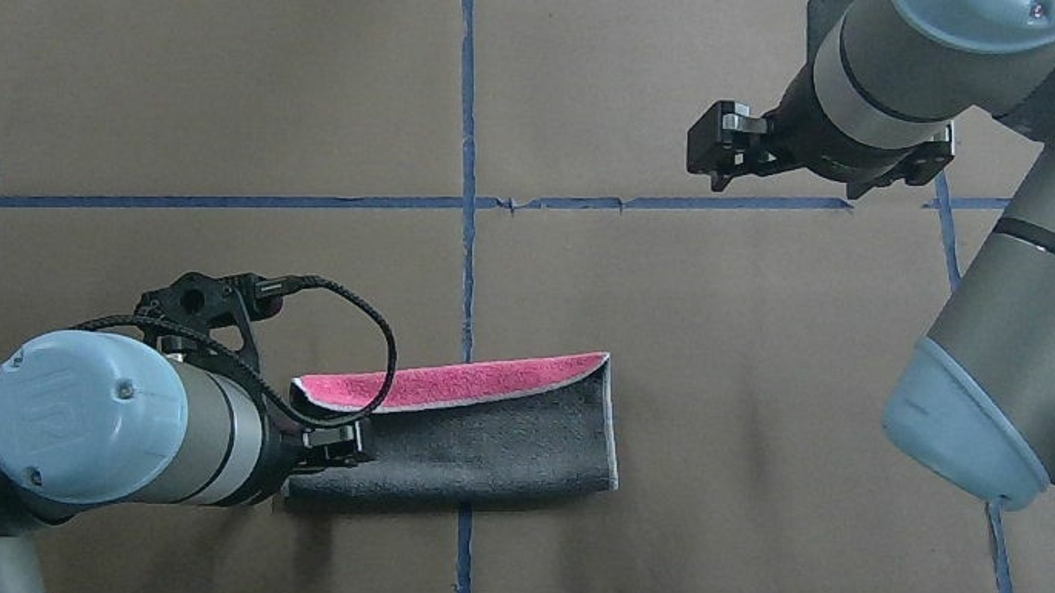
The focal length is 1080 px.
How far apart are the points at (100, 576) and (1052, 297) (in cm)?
65.2
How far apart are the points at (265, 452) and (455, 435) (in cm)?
22.2
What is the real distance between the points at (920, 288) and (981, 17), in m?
0.489
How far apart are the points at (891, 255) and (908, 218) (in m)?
0.037
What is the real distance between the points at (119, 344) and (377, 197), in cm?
44.0
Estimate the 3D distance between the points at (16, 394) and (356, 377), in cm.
36.5
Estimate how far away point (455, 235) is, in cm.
88.6
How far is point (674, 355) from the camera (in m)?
0.854
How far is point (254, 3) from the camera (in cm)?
97.1
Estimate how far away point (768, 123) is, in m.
0.629
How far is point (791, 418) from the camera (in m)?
0.832
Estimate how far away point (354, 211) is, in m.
0.893
